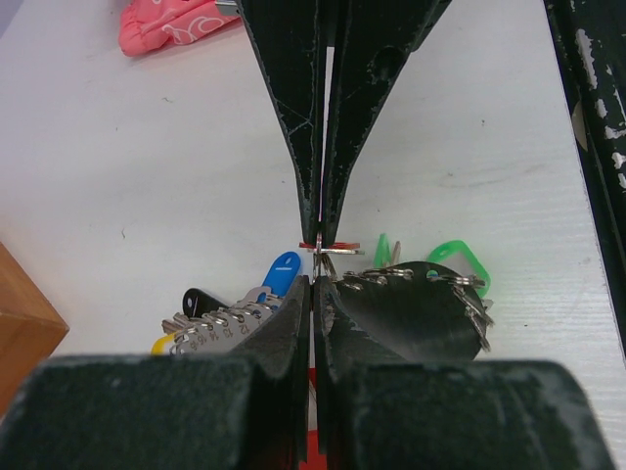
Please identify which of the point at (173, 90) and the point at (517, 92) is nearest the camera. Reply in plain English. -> Of the point at (173, 90) and the point at (517, 92), the lower depth value goes to the point at (517, 92).
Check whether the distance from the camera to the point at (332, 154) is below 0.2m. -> yes
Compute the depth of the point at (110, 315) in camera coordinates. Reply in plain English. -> From where the picture was taken, the point at (110, 315) is about 0.261m away.
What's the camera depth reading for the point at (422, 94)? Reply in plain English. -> In this image, the depth of the point at (422, 94) is roughly 0.249m.
